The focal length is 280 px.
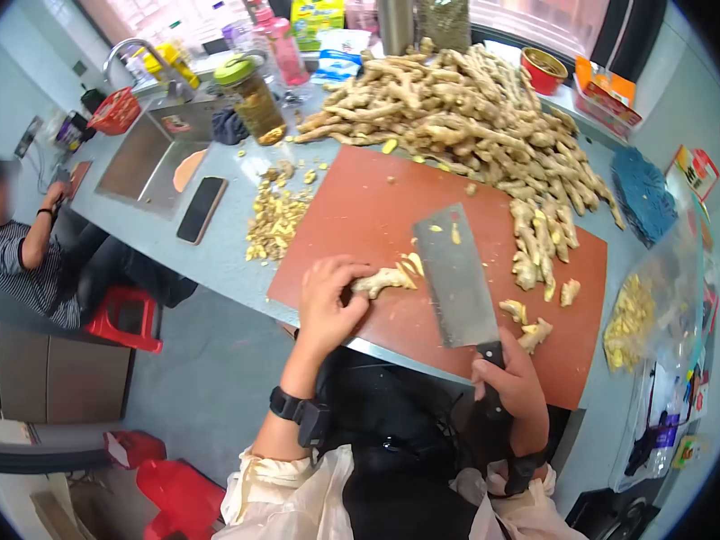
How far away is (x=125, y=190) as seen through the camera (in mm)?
1075

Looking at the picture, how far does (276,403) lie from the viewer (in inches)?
12.58

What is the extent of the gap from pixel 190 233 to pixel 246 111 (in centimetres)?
25.3

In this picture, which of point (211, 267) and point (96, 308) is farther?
point (96, 308)

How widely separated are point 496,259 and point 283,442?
0.399 meters

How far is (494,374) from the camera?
27.6 centimetres

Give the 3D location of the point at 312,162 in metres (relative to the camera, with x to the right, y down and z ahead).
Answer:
(-0.086, -0.200, 0.483)

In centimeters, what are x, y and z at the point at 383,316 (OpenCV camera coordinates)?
(3.2, 6.4, 37.5)

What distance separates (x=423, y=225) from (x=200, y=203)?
1.398 ft

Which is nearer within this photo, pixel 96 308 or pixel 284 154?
pixel 284 154

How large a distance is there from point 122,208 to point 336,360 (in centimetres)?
67.7

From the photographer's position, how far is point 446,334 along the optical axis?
1.160 feet

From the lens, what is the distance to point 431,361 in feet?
1.173

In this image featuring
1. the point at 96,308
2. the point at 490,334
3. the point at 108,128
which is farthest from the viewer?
the point at 96,308

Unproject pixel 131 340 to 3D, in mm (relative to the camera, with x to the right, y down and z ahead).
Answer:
(-1222, 394, 1075)

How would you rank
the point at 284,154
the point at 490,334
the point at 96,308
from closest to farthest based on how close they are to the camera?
the point at 490,334, the point at 284,154, the point at 96,308

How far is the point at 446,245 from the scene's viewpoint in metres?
0.340

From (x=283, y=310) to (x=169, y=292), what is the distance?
3.884ft

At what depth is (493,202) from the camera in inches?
15.68

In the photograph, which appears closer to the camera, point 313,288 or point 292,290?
point 313,288

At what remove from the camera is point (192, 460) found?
1.068m

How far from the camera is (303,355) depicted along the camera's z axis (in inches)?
13.11

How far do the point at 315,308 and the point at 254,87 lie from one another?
383mm
